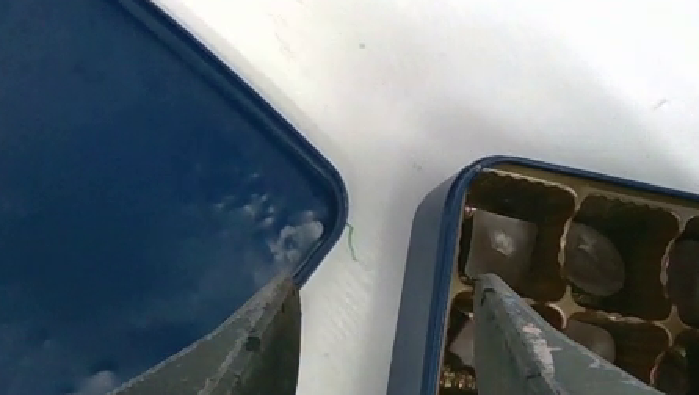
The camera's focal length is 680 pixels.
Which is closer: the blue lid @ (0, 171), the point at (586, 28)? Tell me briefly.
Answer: The closer one is the blue lid @ (0, 171).
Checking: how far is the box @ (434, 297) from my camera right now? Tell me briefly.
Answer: I'd say 9 inches.
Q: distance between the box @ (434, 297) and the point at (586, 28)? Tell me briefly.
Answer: Roughly 6 inches.
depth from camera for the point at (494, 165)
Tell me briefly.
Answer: 9 inches from the camera.
